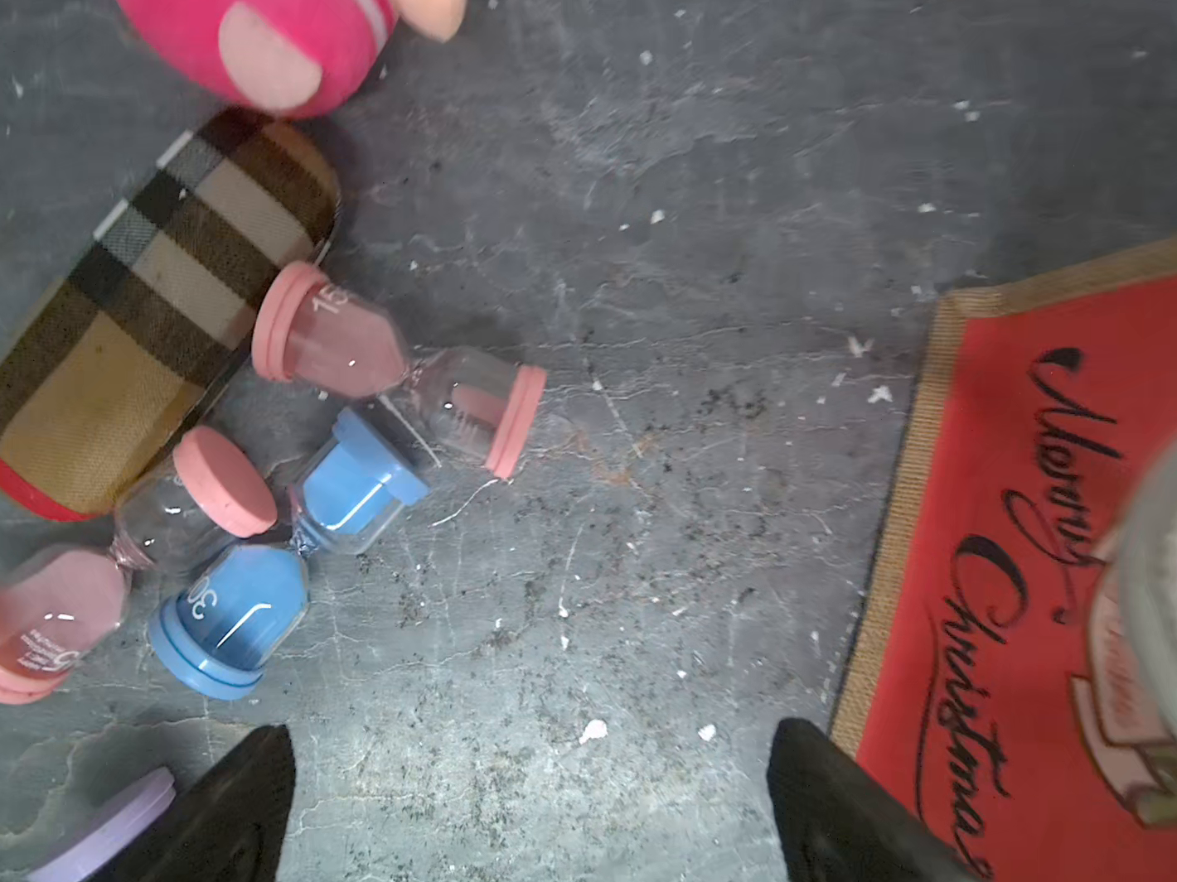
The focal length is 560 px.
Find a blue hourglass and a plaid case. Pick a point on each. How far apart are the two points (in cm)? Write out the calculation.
Blue hourglass: pixel (247, 610), depth ~ 20.1 cm
Plaid case: pixel (151, 317), depth ~ 19.4 cm
Difference in the image plane ~ 10.2 cm
Depth difference = 20.1 - 19.4 = 0.7 cm
Total distance = sqrt(difference in the image plane**2 + depth difference**2) = sqrt(10.2**2 + 0.7**2) = 10.2 cm
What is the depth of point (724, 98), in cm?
26.3
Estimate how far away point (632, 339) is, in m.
0.253
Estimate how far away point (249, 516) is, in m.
0.200
